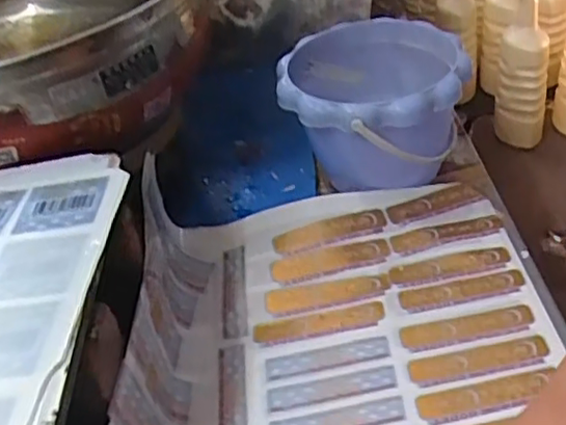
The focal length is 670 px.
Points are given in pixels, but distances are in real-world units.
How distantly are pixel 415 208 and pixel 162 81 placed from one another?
0.717 feet

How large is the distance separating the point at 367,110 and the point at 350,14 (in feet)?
1.112

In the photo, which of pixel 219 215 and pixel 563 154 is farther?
pixel 563 154

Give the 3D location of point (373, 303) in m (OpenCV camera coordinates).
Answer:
(0.066, 0.066, 0.480)

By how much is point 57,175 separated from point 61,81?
62mm

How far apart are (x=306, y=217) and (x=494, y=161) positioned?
629mm

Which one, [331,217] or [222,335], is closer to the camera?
[222,335]

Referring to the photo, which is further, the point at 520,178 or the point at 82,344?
the point at 520,178

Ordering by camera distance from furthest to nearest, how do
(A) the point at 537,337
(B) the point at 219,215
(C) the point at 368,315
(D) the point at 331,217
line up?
(B) the point at 219,215, (D) the point at 331,217, (C) the point at 368,315, (A) the point at 537,337

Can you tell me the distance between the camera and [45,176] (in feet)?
1.420

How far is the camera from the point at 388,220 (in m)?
0.531

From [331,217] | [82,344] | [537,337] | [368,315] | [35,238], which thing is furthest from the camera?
[331,217]

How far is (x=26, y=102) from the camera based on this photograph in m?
0.427

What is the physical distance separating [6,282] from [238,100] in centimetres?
40.5

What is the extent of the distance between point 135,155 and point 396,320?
0.222 meters

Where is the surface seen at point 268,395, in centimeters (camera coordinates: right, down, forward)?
(-0.8, 11.8, 43.9)

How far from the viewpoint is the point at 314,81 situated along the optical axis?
57.5 centimetres

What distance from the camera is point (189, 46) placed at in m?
0.482

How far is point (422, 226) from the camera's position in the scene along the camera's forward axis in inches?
20.72

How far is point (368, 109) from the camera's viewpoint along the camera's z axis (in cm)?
47.3

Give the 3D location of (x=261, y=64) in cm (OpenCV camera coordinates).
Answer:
(-2.4, -17.3, 79.0)

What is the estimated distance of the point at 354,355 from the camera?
17.70 inches

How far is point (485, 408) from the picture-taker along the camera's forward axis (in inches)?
15.75
